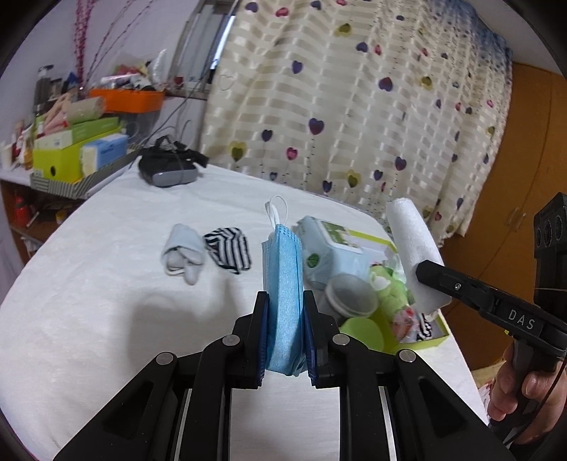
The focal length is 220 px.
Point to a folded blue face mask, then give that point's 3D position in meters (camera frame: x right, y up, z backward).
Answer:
[282, 270], at (0.000, -0.015, -0.113)

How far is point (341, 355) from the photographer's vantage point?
71 mm

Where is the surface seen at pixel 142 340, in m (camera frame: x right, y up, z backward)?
(-0.144, -0.102, -0.173)

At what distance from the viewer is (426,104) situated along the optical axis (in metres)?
0.655

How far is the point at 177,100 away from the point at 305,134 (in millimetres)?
523

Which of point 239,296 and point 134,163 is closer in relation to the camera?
point 239,296

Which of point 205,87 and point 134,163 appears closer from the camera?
point 134,163

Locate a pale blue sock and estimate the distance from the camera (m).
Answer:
(182,253), 0.248 m

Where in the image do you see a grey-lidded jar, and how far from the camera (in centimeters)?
(351, 296), 25.7 centimeters

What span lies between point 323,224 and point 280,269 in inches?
10.76

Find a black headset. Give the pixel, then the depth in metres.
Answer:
(168,168), 0.407 metres

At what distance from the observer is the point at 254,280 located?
302 millimetres

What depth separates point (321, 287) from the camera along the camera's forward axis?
1.037ft

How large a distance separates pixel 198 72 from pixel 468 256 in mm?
1497

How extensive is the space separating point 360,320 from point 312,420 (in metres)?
0.121

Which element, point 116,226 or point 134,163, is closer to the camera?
point 116,226

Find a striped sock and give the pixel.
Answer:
(228,250)

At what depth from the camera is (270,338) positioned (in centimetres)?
9.3

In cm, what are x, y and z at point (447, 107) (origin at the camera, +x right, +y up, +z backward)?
(72.8, 59.0, -62.6)

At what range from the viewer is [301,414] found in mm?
166

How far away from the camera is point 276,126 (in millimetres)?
677

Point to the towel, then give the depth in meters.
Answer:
(412, 248), 0.154 meters

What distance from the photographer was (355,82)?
0.573 m
